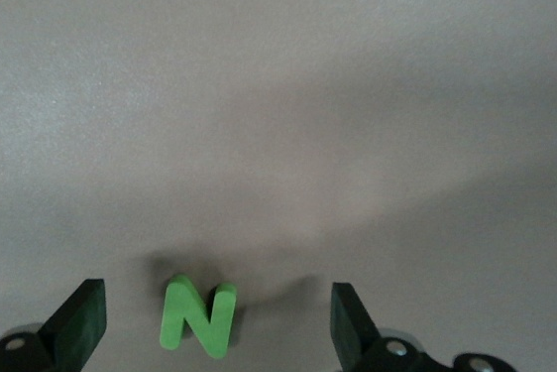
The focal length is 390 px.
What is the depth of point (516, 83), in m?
0.15
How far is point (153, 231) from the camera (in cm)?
16.4
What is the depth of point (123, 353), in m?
0.17
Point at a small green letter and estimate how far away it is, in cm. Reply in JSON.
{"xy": [183, 302], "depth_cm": 15.9}
